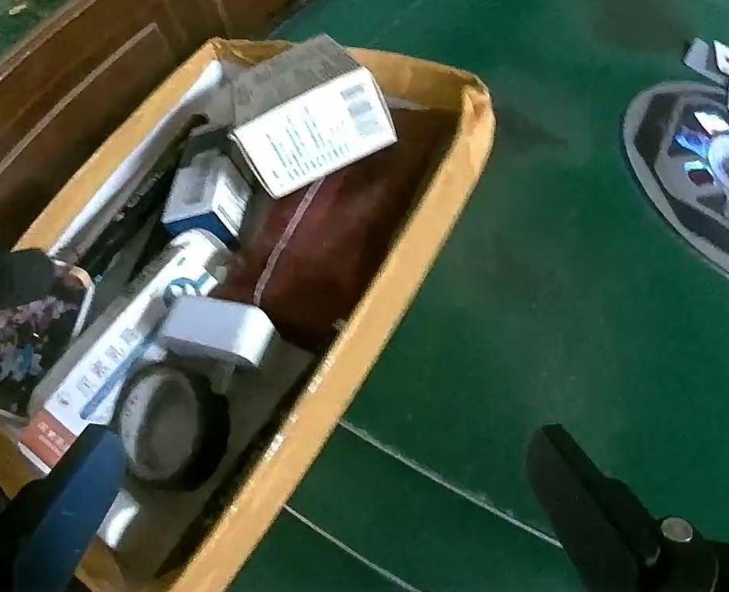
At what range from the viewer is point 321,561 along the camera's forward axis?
0.615 ft

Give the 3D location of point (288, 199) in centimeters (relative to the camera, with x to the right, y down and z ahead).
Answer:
(-4.1, -5.2, 25.8)

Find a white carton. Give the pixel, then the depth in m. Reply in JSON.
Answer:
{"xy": [315, 125], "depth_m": 0.213}

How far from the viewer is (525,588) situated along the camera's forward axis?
168 mm

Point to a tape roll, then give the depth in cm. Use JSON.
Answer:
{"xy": [166, 422], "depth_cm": 20.5}

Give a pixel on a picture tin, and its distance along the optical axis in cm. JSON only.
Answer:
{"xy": [34, 336], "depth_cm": 23.7}

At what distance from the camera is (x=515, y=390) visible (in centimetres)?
21.4

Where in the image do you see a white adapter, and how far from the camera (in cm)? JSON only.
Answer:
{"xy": [221, 336], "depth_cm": 19.7}

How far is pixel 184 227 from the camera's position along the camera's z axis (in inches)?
9.65

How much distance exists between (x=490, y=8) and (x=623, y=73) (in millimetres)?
148

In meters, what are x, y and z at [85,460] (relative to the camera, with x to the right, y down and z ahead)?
(-0.056, 0.034, 0.082)

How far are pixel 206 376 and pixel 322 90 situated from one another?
144 mm

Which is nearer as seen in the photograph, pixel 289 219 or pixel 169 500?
pixel 169 500

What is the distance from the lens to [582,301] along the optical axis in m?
0.23

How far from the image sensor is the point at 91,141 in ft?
2.79

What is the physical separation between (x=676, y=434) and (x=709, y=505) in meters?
0.04

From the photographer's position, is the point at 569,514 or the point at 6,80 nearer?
the point at 569,514

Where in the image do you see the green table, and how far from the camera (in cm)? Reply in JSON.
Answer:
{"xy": [565, 305], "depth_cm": 23.0}

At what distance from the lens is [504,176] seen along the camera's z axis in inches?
10.99

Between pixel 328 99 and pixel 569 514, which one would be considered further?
pixel 328 99

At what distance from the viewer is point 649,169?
0.27 m

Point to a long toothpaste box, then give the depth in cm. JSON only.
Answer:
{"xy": [120, 352], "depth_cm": 22.3}

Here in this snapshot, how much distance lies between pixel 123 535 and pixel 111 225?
0.598ft
